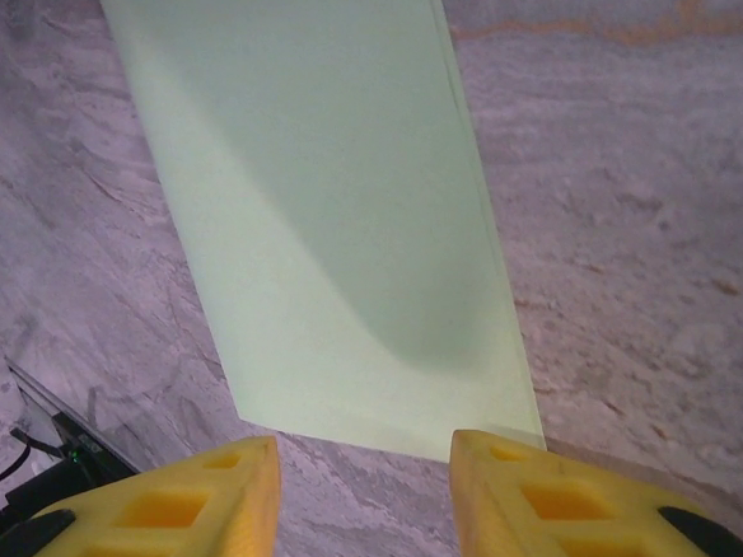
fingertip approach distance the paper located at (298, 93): 4 cm
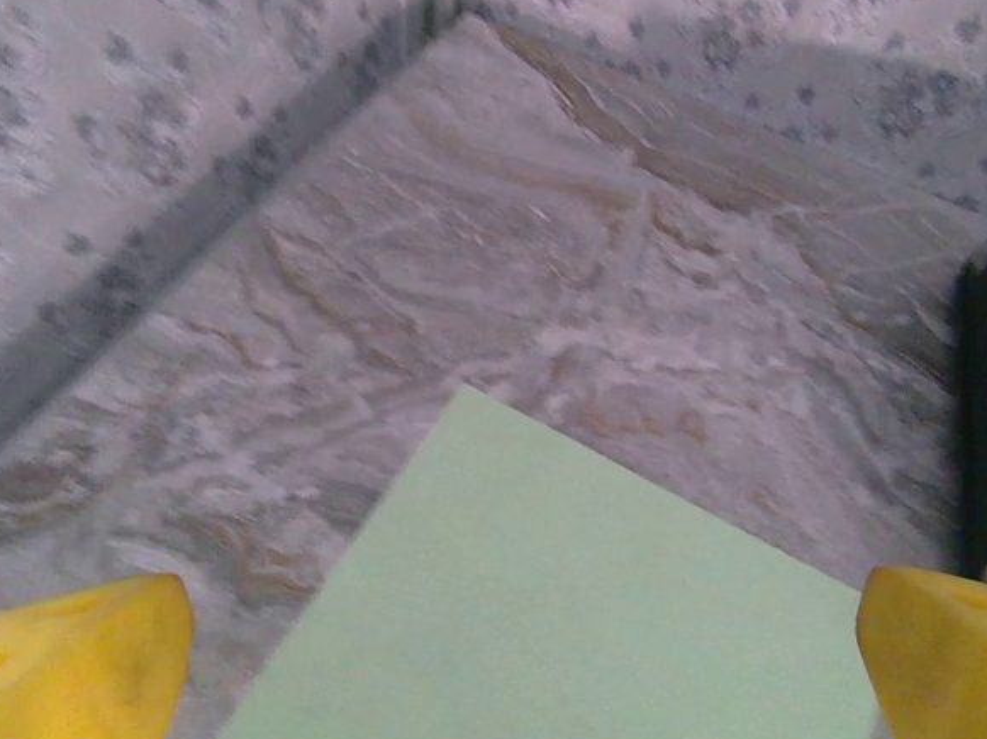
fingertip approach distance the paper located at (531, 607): 11 cm
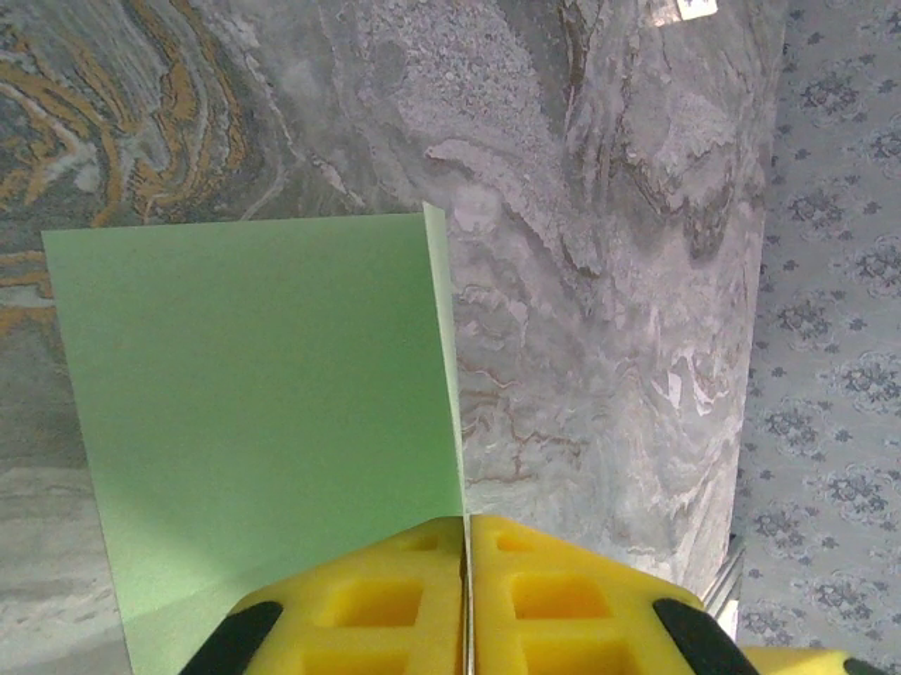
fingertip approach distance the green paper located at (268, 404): 3 cm
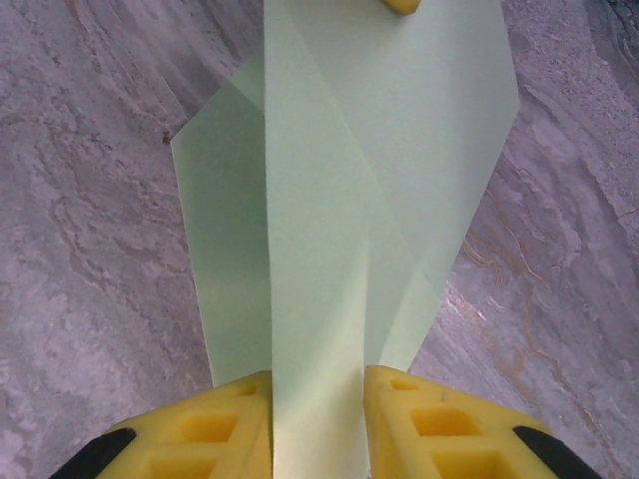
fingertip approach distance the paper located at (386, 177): 3 cm
